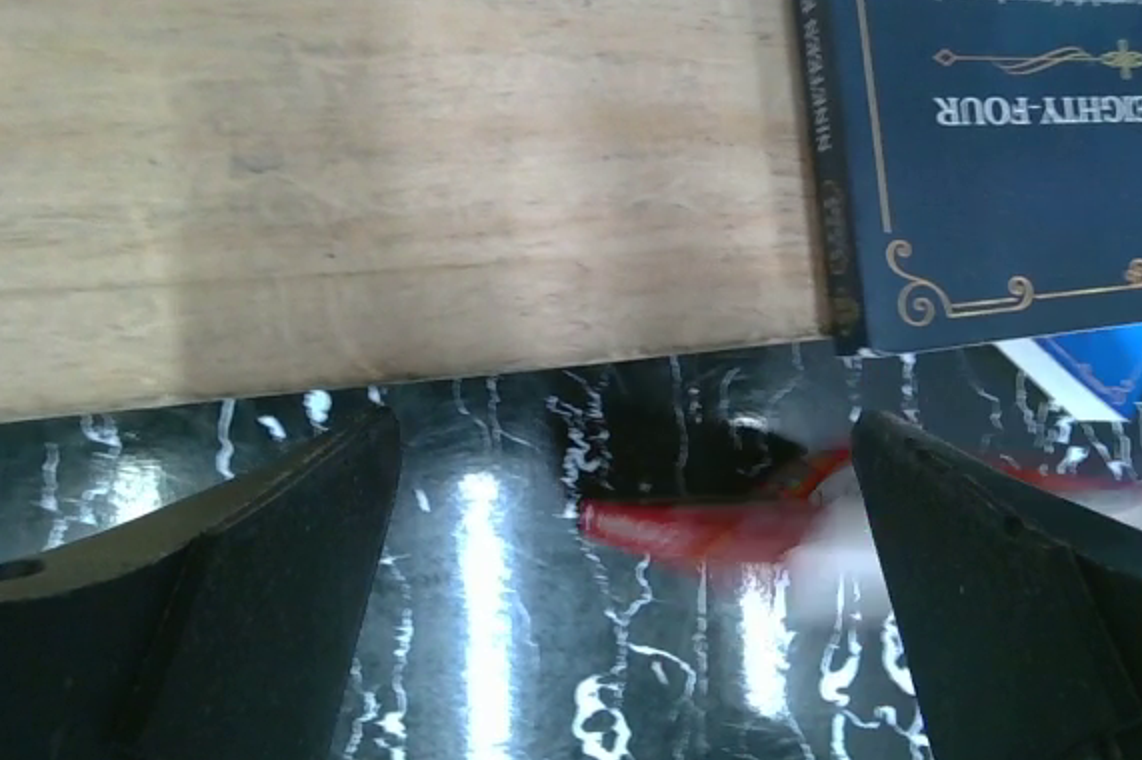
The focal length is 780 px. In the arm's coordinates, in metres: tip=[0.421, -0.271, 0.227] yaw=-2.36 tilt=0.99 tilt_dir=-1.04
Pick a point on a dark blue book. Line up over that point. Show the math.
Dark blue book: at (1037, 23)
Going straight down, the gripper lands at: (467, 406)
Gap right in the picture ≈ 0.081 m
Gap up in the picture ≈ 0.086 m
Picture right, in the arm's axes = (cos(yaw), sin(yaw)) = (cos(-2.36), sin(-2.36)) = (-0.710, -0.704)
Picture up, in the arm's axes = (-sin(yaw), cos(yaw)) = (0.704, -0.710)
Move = gap right * picture right + gap up * picture up = 0.081 * (-0.710, -0.704) + 0.086 * (0.704, -0.710) = (0.003, -0.118) m
New position = tip + move = (0.421, -0.271) + (0.003, -0.118) = (0.424, -0.389) m
Length of the move = sqrt(0.003^2 + (-0.118)^2) = 0.118 m
Lined up already (within 0.02 m)? 0.118 >= 0.02, so no
